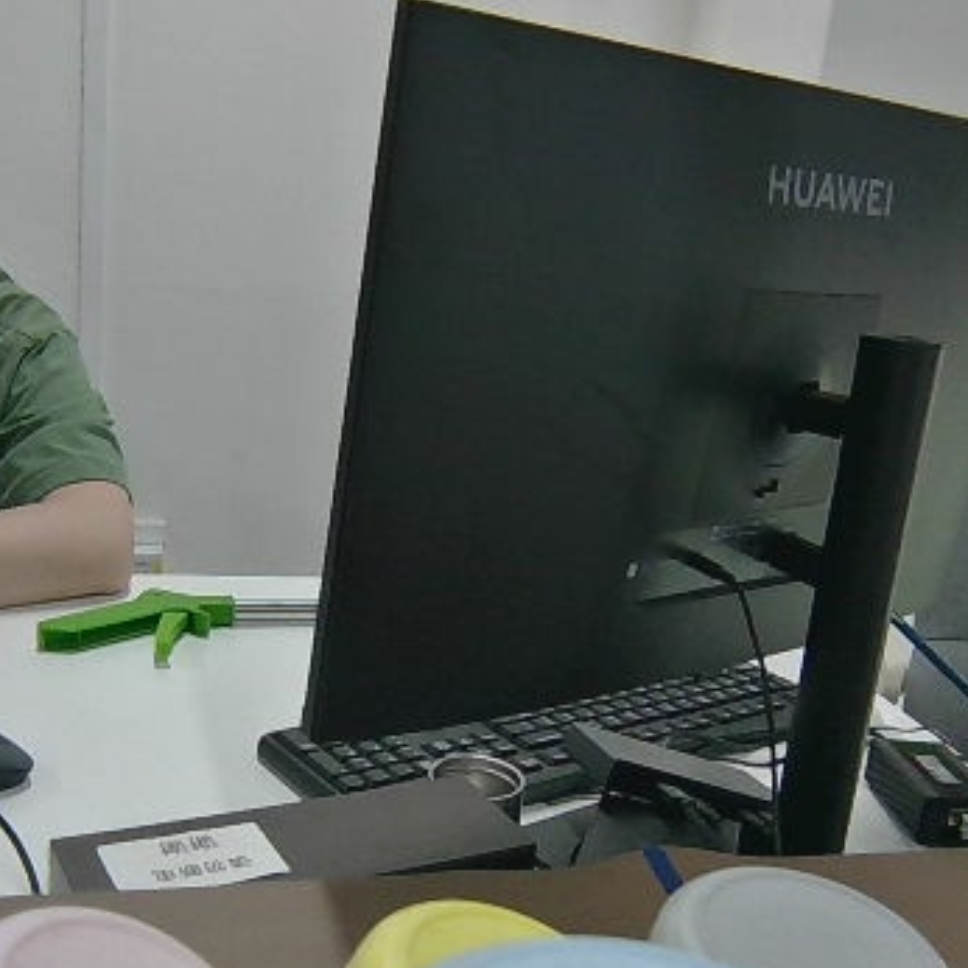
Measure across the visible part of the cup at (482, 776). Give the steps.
Physical size ≈ 5.5 cm
Edge pixels: (442, 755), (521, 796)
Size in pixels = sqrt((521 - 442)^2 + (796 - 755)^2) = 89 px
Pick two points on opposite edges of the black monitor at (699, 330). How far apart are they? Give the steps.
Physical size ≈ 30.9 cm
Edge pixels: (648, 678), (738, 72)
Size in pixels = sqrt((738 - 648)^2 + (678 - 72)^2) = 613 px
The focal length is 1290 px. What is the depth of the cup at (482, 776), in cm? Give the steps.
Depth = focal length * physical size / size in pixels = 1290 * 5.5 / 89 = 79.7 cm
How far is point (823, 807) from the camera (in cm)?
68.4
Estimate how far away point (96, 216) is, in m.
2.200
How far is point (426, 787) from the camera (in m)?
0.706
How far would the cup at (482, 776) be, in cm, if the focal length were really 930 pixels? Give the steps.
Depth = focal length * physical size / size in pixels = 930 * 5.5 / 89 = 57.5 cm
